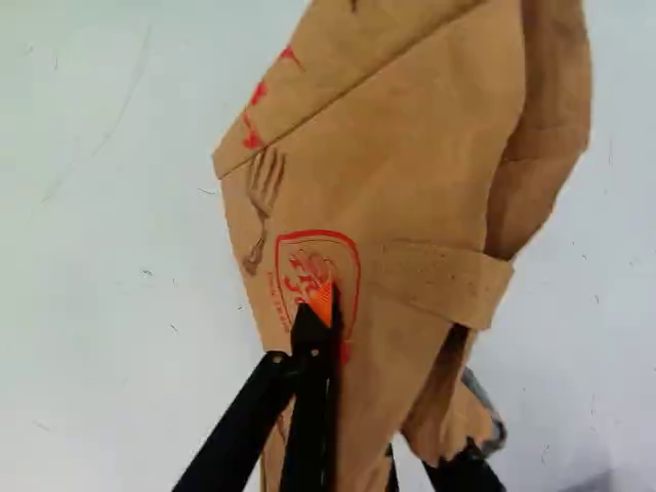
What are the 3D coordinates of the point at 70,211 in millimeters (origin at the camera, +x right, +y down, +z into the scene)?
(-404, -68, 360)

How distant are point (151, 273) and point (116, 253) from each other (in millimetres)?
61

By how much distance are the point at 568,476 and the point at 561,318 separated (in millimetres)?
304

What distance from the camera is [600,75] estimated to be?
0.304 m

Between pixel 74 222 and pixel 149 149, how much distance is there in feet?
0.554

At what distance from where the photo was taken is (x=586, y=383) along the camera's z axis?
375 mm

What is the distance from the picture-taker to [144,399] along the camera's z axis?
0.409m

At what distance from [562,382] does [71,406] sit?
2.742 ft

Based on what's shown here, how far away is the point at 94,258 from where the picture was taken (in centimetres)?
37.1

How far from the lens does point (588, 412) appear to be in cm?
38.3

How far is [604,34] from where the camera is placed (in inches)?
11.61

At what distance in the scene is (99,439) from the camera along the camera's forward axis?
0.428 m

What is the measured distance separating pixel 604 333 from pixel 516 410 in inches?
7.04

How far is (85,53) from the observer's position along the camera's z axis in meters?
0.322

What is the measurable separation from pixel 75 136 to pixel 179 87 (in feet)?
0.575

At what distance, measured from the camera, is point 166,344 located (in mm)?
390

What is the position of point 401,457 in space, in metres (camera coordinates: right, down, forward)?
(0.108, 0.339, 0.408)

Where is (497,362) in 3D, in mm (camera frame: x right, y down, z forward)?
(247, 163, 373)

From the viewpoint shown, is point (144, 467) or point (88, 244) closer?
point (88, 244)

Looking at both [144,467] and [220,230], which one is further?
[144,467]
